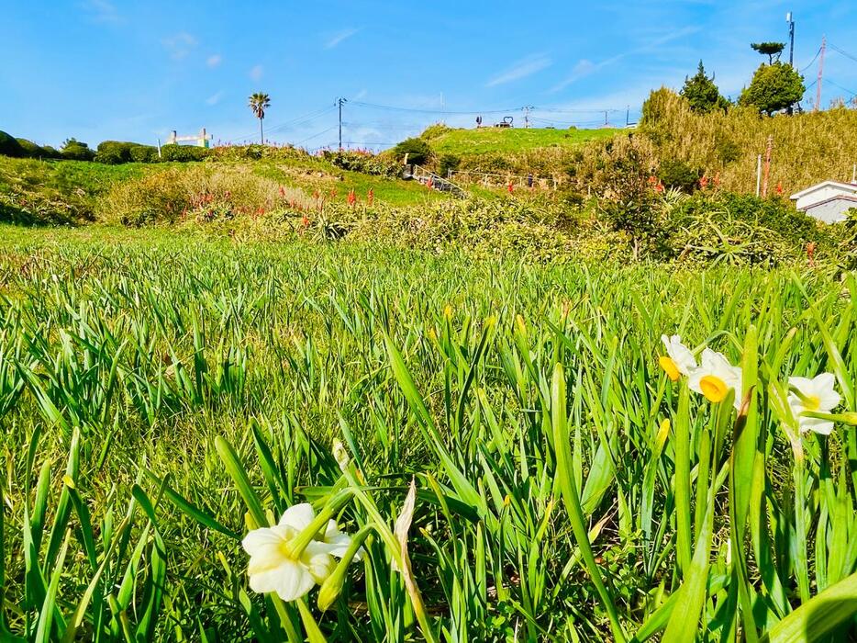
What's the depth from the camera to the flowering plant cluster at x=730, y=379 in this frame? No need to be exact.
It's roughly 49 cm from the lens.
